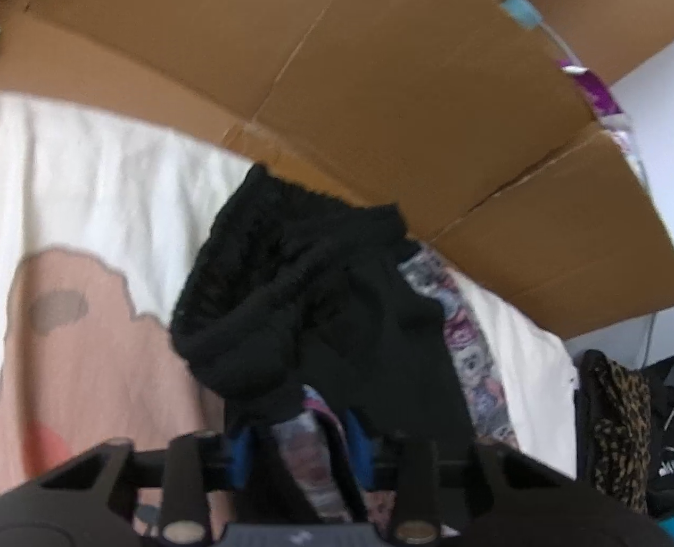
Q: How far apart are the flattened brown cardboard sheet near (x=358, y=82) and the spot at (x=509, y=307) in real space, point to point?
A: about 25.7 centimeters
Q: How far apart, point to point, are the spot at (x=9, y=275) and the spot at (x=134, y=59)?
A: about 25.5 centimeters
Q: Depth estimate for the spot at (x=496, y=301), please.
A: about 36.6 centimeters
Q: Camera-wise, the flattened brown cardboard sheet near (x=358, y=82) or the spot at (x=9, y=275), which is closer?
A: the spot at (x=9, y=275)
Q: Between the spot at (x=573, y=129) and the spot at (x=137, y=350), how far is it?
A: about 33.4 centimeters
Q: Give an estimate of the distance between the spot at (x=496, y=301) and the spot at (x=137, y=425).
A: about 33.3 centimeters
